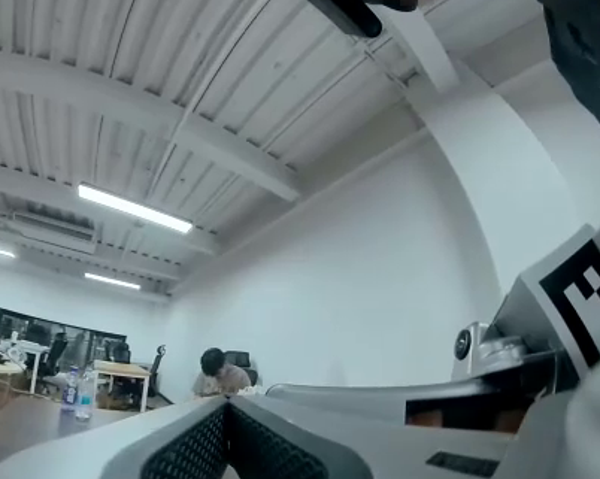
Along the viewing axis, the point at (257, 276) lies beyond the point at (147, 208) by 0.85 m.
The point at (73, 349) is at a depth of 2.75 m.
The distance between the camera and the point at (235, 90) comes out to 1.69 m.
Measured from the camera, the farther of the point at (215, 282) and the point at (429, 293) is the point at (215, 282).
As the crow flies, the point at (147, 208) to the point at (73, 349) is 4.19 m.
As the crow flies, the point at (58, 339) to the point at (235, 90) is 4.58 m.
